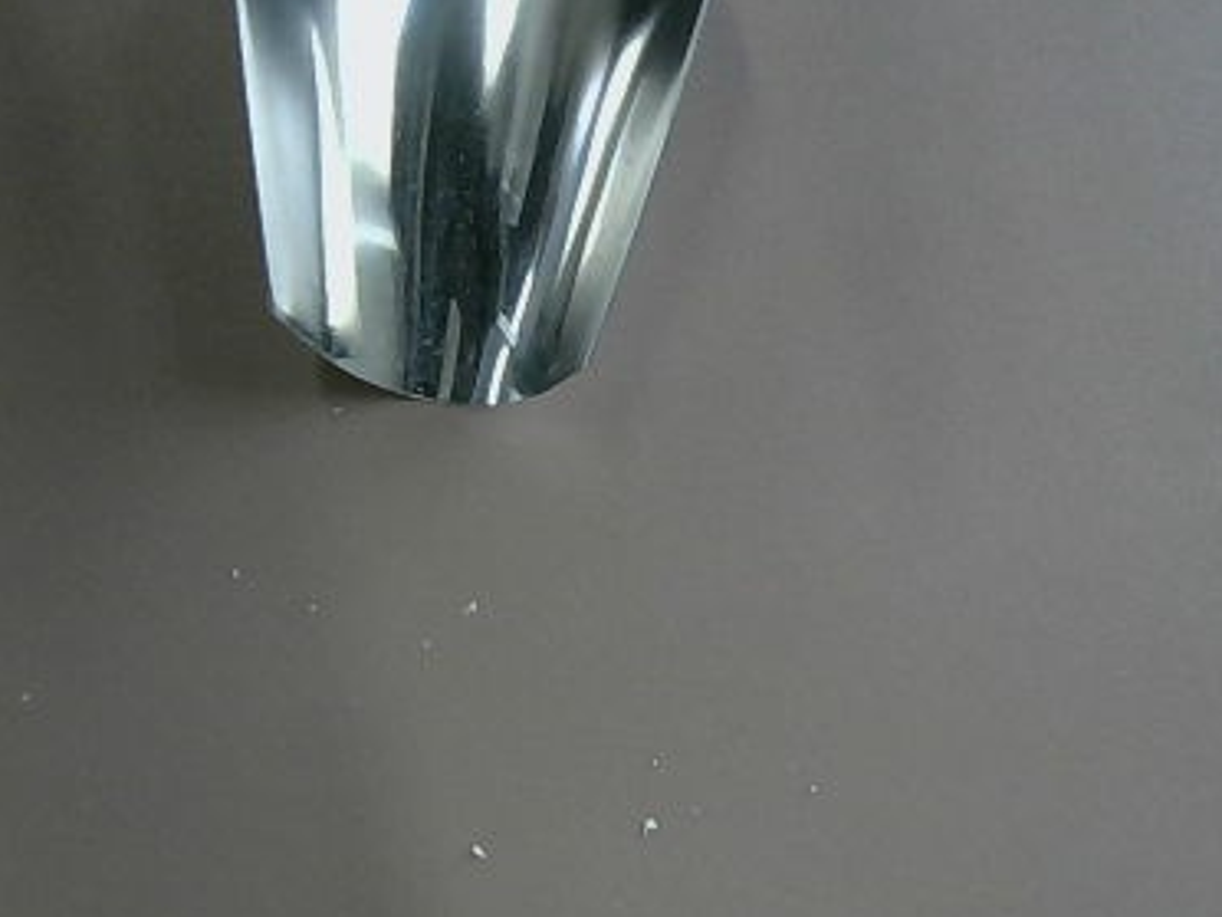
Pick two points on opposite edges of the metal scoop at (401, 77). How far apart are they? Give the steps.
True size ≈ 8.7 cm
Edges: (248, 77), (681, 77)
Size in the image = 681 - 248 = 433 px
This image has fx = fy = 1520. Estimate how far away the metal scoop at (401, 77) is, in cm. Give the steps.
Depth = focal length · true size / size in the image = 1520 · 8.7 / 433 = 30.5 cm
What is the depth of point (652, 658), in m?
0.342
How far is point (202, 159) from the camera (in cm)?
33.5
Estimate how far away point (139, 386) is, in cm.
33.6
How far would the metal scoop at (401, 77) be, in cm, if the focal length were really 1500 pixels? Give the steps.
Depth = focal length · true size / size in the image = 1500 · 8.7 / 433 = 30.1 cm
